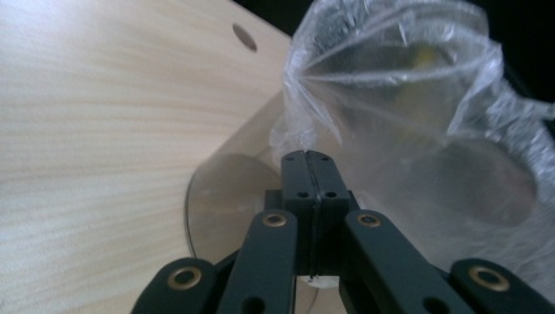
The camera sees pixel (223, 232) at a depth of 17.8 centimeters.
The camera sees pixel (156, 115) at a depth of 20.3 centimeters.
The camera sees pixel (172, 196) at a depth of 17.8 centimeters.
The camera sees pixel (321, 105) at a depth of 16.1 centimeters.
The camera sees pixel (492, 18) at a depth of 94.2 centimeters.
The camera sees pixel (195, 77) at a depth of 26.7 centimeters.
